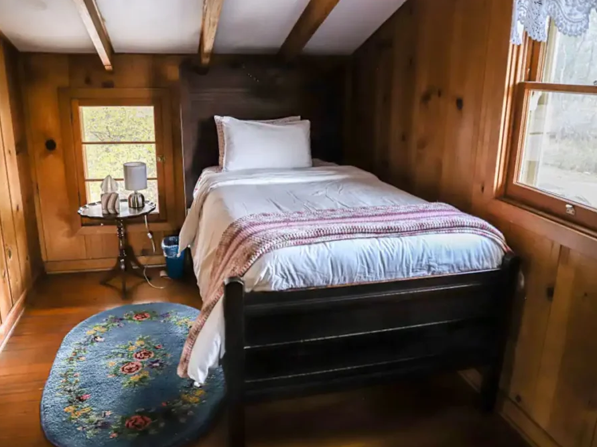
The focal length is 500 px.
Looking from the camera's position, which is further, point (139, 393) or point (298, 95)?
point (298, 95)

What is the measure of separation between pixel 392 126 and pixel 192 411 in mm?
2033

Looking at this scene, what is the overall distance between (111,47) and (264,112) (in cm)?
108

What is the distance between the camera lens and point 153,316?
2.91m

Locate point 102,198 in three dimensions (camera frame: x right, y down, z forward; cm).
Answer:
(-124, -16, 314)

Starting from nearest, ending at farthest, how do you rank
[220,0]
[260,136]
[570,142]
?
1. [570,142]
2. [220,0]
3. [260,136]

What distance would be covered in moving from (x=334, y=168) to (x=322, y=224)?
1.36 m

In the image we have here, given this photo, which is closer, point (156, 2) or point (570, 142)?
point (570, 142)

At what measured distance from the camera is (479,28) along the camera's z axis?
88.9 inches

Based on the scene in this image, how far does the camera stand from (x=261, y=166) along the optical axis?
10.4 feet

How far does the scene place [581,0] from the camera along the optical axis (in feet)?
5.24

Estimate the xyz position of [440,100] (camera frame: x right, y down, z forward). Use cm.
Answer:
(73, -64, 262)

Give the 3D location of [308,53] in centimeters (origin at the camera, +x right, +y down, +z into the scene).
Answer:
(7, -121, 357)

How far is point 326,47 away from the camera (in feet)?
11.5

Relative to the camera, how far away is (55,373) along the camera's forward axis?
2.34 m

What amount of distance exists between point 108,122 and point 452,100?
7.46ft

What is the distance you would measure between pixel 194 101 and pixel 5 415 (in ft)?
7.03

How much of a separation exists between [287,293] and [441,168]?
132 cm

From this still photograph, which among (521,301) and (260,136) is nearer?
(521,301)

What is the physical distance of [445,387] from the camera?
234 cm

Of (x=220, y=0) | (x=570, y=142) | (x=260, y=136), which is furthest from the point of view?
(x=260, y=136)

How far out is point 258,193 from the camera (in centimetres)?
253

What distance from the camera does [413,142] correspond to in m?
2.92
